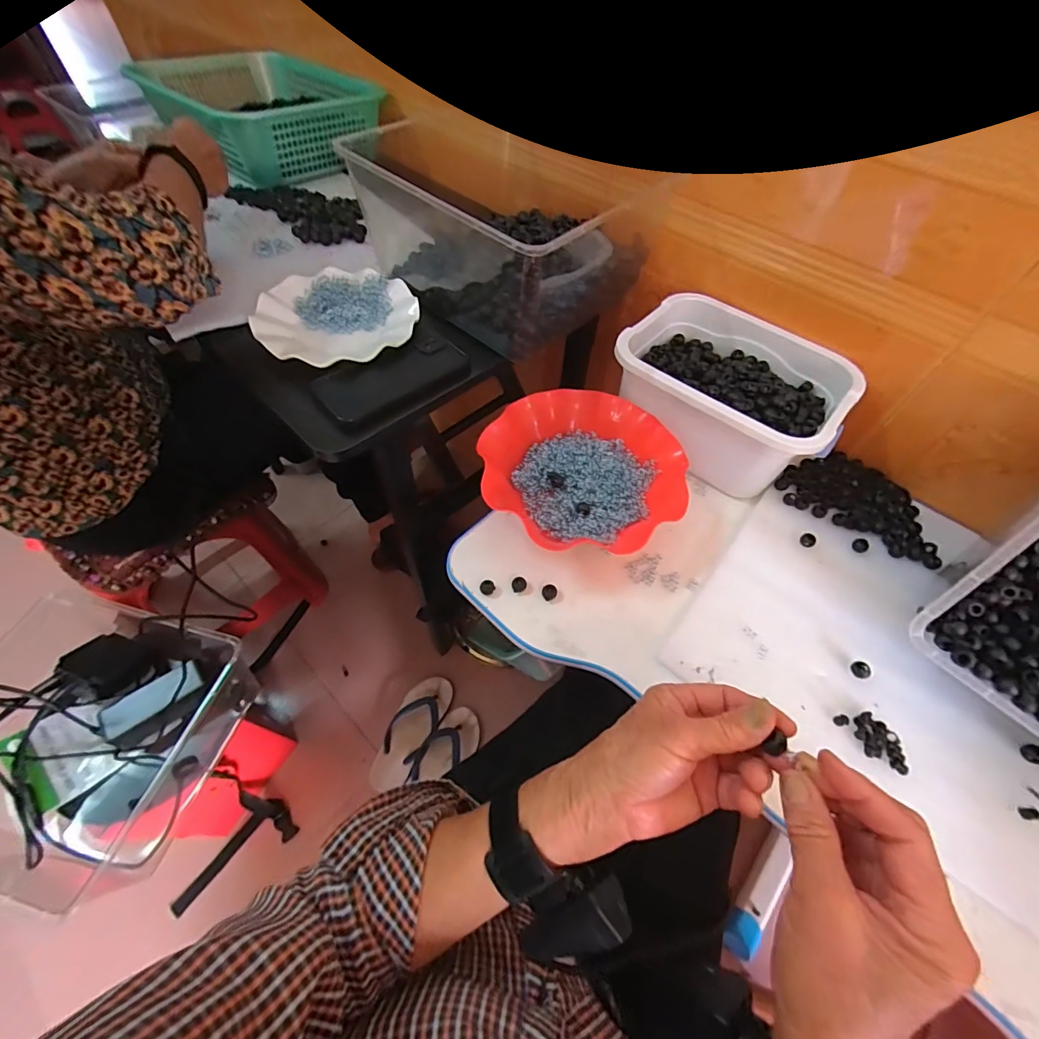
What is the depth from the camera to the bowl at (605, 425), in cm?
52.1
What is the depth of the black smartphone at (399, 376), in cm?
49.6
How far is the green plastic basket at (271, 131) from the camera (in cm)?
77.6
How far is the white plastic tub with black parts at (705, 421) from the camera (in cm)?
56.3
